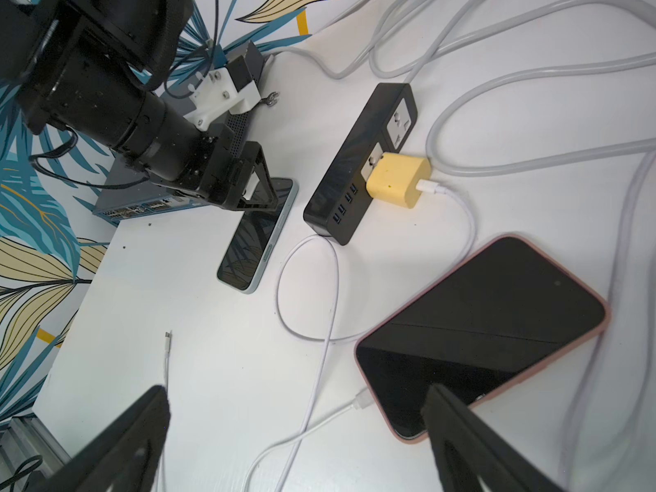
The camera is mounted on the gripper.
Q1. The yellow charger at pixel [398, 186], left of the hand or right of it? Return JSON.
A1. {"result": "right"}

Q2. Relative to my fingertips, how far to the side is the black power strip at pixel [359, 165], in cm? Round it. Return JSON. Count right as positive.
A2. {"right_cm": 6}

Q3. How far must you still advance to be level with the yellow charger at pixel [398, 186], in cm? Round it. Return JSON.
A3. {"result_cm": 18}

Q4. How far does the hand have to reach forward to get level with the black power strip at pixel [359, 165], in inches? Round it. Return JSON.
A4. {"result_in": 8}

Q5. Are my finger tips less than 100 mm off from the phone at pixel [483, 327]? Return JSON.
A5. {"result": false}

